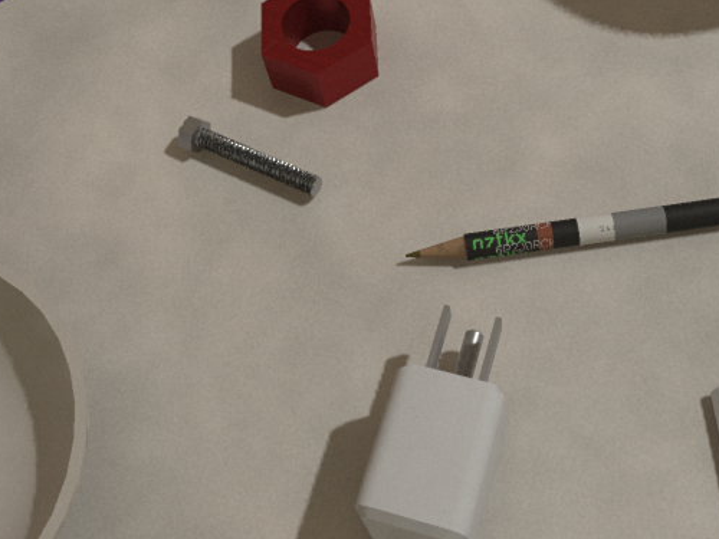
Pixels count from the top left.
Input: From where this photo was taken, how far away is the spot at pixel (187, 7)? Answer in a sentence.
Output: The spot at pixel (187, 7) sits 33.8 centimeters from the camera.
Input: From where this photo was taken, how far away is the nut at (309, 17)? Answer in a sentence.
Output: The nut at (309, 17) sits 32.0 centimeters from the camera.
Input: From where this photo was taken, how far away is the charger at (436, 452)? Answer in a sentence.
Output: The charger at (436, 452) sits 23.5 centimeters from the camera.
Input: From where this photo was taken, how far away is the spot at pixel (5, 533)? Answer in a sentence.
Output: The spot at pixel (5, 533) sits 26.6 centimeters from the camera.
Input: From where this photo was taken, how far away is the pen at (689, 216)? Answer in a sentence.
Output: The pen at (689, 216) sits 27.6 centimeters from the camera.
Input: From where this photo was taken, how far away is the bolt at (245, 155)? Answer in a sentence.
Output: The bolt at (245, 155) sits 30.2 centimeters from the camera.
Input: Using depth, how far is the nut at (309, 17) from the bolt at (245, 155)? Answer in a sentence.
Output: The Euclidean distance from the nut at (309, 17) to the bolt at (245, 155) measures 5.0 centimeters.
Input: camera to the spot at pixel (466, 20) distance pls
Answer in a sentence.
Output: The spot at pixel (466, 20) is at a depth of 32.1 centimeters.
